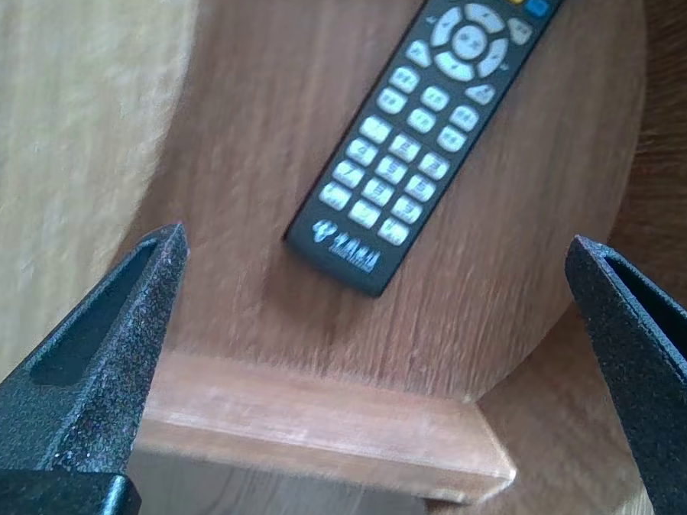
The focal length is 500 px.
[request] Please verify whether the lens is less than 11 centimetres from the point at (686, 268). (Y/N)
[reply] N
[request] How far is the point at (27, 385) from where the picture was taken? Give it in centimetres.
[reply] 7.3 centimetres
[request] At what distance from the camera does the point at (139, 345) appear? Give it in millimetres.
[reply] 92 millimetres
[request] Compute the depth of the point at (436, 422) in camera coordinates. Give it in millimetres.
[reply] 213 millimetres
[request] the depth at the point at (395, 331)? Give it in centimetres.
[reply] 24.2 centimetres
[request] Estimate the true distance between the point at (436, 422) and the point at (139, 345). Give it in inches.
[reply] 6.0 inches
